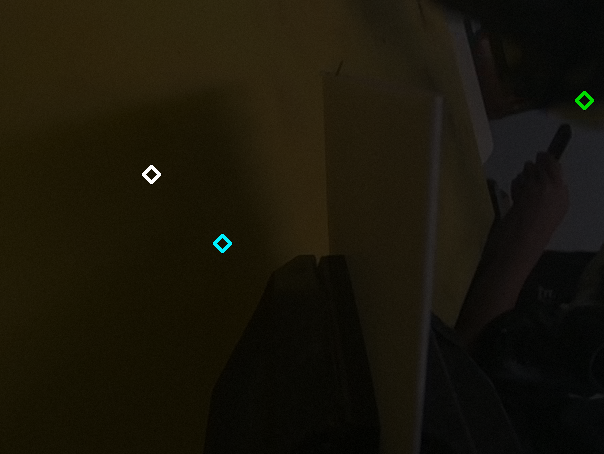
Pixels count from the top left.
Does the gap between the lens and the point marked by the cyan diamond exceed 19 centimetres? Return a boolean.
False

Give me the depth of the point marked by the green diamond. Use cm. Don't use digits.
Twenty centimetres

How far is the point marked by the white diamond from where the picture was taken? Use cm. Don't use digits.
Ten centimetres

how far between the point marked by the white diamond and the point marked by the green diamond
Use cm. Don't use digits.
Seventeen centimetres

